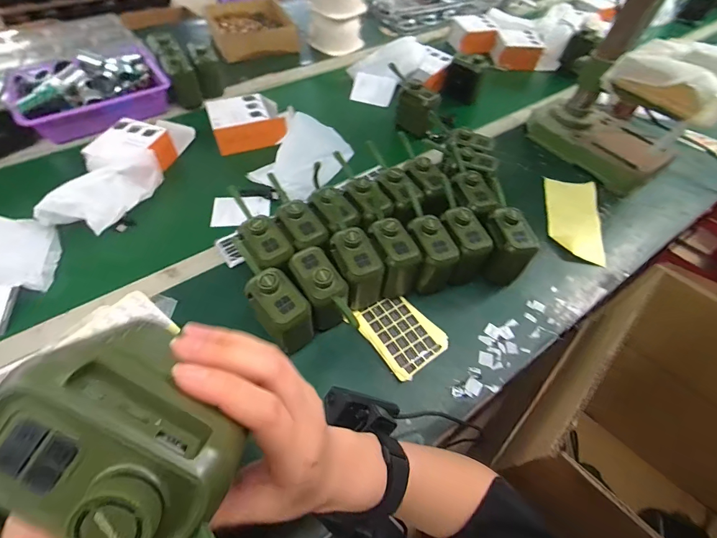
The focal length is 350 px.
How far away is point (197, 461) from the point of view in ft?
0.429

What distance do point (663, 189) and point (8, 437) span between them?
0.942m

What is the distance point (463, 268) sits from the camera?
0.535m

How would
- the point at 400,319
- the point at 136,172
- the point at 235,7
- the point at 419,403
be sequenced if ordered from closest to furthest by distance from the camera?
the point at 419,403 → the point at 400,319 → the point at 136,172 → the point at 235,7

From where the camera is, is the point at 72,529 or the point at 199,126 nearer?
the point at 72,529

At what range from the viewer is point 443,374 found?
481mm

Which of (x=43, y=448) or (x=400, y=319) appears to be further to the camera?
(x=400, y=319)

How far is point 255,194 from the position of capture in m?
0.668

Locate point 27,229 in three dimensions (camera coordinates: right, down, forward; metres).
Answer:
(-0.532, -0.063, 0.565)

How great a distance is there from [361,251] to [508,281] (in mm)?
247

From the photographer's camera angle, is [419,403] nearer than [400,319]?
Yes

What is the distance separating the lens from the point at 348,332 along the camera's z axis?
50.4 centimetres

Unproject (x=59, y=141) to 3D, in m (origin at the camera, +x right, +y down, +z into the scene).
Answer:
(-0.601, -0.257, 0.708)

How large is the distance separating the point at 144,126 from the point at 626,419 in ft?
4.408

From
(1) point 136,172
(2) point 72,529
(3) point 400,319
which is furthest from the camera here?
(1) point 136,172

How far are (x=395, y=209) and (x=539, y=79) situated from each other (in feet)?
2.506

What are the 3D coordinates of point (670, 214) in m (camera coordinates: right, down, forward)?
(0.576, -0.102, 0.649)

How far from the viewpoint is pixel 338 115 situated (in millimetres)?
972

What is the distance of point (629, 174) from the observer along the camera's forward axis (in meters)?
0.694

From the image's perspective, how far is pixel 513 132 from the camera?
32.59 inches

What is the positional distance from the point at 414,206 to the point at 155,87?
2.020 ft

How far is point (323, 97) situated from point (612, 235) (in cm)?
76.8

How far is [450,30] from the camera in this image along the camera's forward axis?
42.21 inches
